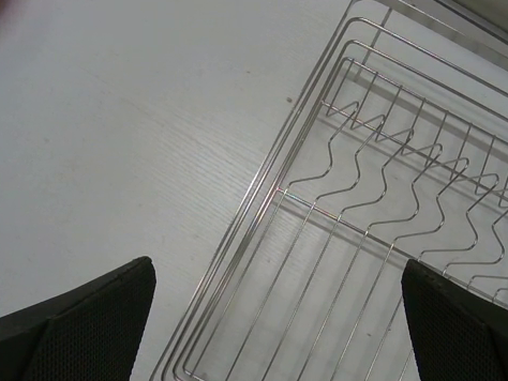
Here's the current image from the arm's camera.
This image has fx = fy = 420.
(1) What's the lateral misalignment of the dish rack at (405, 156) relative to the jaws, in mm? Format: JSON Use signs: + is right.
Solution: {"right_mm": 127}
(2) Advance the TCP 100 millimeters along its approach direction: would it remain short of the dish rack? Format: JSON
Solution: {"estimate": true}
